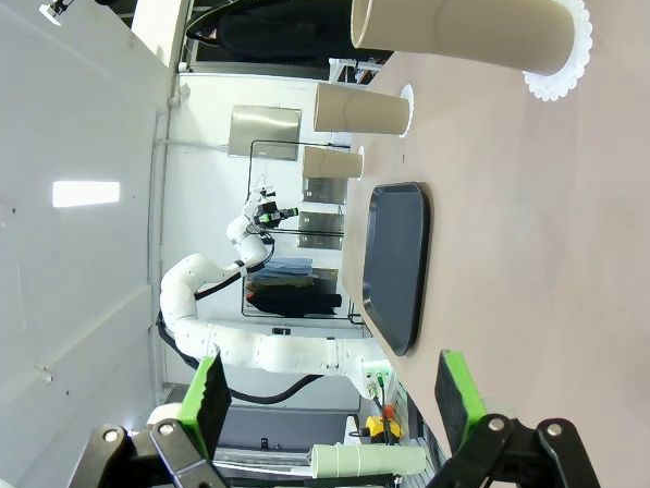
pixel (x=356, y=367) camera distance ... 1.07 m
estimated 3D distance, pixel (x=201, y=82) to pixel (x=356, y=367) ... 4.06 m
range pixel (x=388, y=341) to pixel (x=51, y=277) ... 2.41 m
pixel (x=388, y=341) depth (from camera) ... 0.64 m
pixel (x=184, y=186) depth from viewpoint ... 4.21 m
sensor-to-pixel (x=60, y=214) distance ... 2.22 m
